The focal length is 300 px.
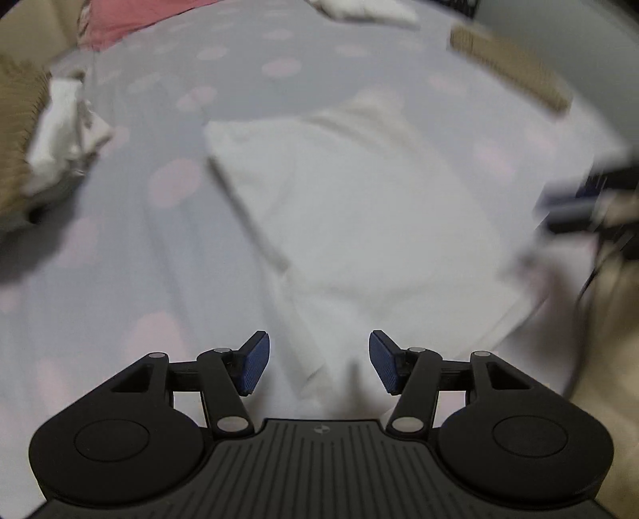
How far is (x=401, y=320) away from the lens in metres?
0.228

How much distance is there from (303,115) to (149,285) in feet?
0.818

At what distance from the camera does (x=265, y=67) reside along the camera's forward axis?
1.302 feet

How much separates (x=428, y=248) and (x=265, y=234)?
145mm

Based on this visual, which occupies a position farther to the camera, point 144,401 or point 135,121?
point 135,121

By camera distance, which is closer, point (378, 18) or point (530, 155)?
point (530, 155)

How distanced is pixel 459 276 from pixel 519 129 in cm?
31.8

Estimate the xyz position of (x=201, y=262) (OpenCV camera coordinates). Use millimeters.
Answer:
(-106, -6, 250)

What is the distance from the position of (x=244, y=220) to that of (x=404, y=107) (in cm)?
26.4

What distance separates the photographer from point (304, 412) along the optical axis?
20.3 cm

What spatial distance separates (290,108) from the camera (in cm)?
34.5

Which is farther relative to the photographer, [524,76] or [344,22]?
[344,22]

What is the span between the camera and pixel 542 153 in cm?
33.8

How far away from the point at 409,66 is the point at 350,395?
50.5cm

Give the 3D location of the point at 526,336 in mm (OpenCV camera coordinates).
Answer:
(195, 64, 228)

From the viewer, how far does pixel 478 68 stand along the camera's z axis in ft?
1.427

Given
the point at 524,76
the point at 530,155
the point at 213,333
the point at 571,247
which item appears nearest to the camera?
the point at 213,333

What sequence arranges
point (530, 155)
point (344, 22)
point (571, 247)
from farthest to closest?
point (344, 22) > point (530, 155) > point (571, 247)

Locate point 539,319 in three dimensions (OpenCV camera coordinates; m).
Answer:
(0.216, 0.050, 0.234)

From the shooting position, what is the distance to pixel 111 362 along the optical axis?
0.207m

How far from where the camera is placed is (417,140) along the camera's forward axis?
12.20 inches

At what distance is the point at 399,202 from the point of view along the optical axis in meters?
0.271

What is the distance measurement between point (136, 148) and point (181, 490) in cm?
40.8
